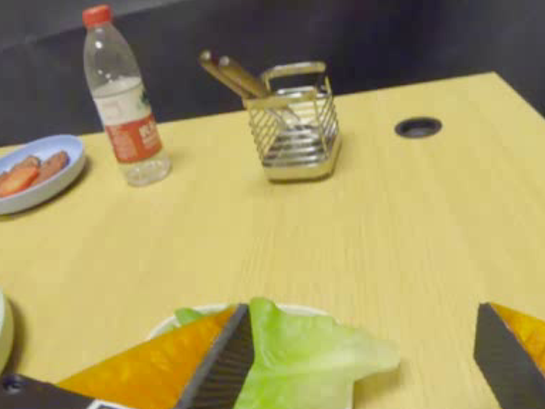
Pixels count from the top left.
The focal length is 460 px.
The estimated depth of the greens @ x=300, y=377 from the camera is 8.8 in.
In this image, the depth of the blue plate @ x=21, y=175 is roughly 23.7 in.
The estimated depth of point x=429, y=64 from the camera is 29.6 in.
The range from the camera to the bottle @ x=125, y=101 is 19.5 in.
